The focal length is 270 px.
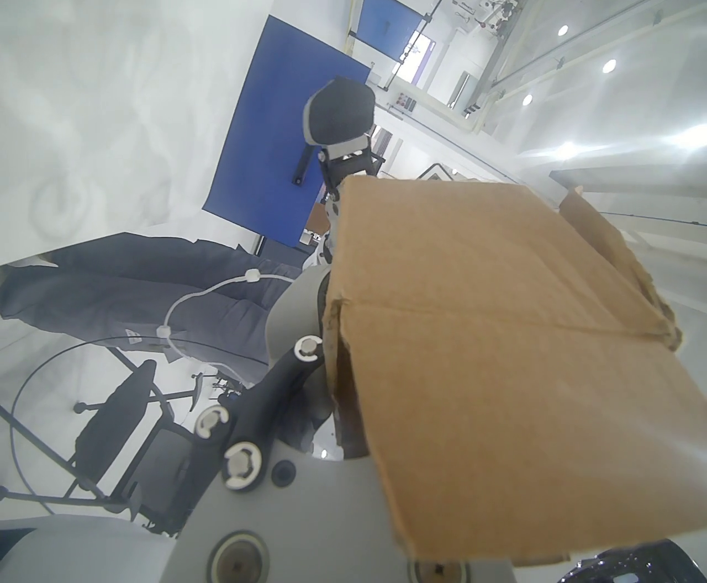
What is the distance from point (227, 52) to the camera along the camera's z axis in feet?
1.14

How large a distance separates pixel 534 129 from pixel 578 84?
0.89 metres

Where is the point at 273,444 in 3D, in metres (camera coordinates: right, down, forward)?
(-0.017, 0.038, 0.065)

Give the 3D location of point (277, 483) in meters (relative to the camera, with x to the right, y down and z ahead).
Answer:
(-0.015, 0.043, 0.058)

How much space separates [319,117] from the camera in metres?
0.19

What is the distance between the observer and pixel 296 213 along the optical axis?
1.933ft

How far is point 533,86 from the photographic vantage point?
430.5cm

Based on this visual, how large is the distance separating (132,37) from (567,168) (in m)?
5.84

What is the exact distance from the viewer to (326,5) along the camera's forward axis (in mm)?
2543

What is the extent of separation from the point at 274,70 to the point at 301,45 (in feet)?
0.22

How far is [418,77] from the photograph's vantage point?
4.88 meters

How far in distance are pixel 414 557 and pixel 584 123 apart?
5.73m

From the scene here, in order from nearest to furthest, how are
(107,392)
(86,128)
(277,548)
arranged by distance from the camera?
(277,548)
(86,128)
(107,392)

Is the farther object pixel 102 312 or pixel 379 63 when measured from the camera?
pixel 379 63

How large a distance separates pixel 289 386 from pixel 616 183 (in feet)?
18.67

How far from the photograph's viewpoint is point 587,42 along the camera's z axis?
3.20 metres

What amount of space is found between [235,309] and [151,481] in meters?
1.08

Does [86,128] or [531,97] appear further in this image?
[531,97]

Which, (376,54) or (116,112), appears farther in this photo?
(376,54)

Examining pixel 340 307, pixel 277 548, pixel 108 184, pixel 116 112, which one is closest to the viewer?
pixel 277 548

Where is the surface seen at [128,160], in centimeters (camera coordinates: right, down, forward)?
(-22.5, -13.7, 26.5)

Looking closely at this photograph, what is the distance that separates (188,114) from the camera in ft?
1.08

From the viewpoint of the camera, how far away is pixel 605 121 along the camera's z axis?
3397mm
